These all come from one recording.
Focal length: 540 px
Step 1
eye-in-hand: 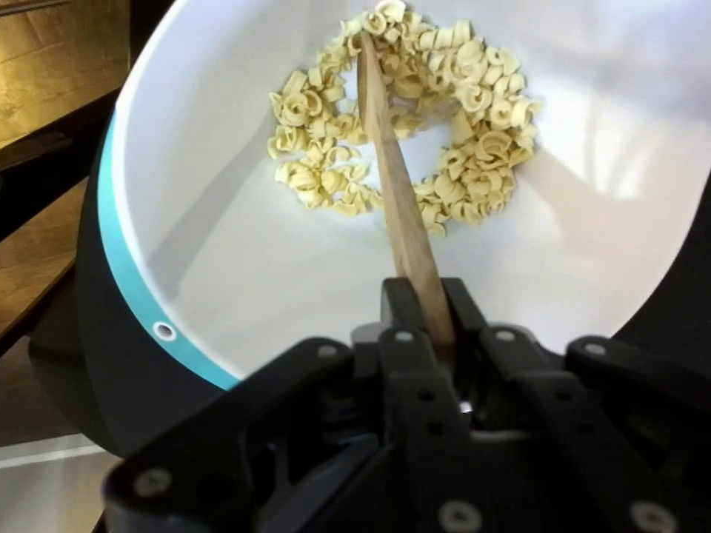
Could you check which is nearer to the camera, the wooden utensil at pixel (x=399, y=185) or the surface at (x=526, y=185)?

The wooden utensil at pixel (x=399, y=185).

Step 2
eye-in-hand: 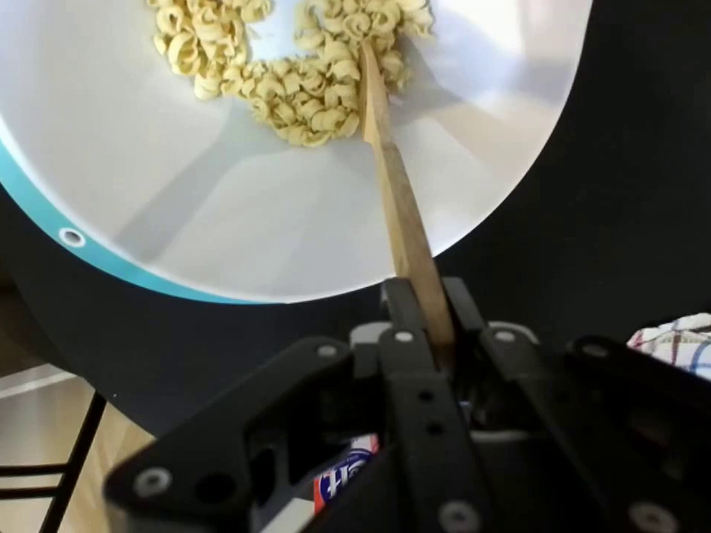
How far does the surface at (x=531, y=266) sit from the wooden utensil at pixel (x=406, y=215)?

Approx. 39.0 cm.

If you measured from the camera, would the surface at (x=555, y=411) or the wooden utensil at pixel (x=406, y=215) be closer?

The surface at (x=555, y=411).

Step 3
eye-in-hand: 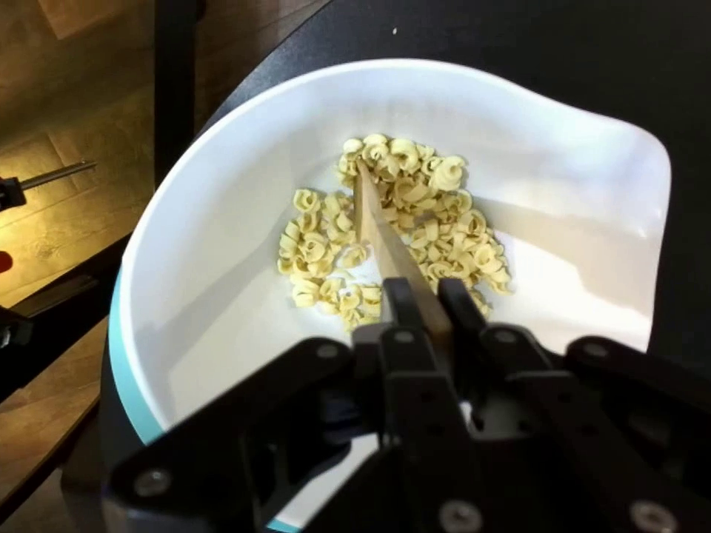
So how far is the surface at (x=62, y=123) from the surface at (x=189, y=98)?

Approx. 34.4 cm.

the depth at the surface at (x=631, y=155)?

Approx. 26.8 cm.

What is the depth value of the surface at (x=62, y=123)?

Approx. 124.1 cm.

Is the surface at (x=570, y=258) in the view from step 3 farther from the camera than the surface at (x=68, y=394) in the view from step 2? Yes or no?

No.

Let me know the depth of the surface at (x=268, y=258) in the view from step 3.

Approx. 39.8 cm.

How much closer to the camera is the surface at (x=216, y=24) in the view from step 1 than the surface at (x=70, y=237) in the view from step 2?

5.6 cm.

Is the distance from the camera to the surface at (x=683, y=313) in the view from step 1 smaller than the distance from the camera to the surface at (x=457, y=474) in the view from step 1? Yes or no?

No.

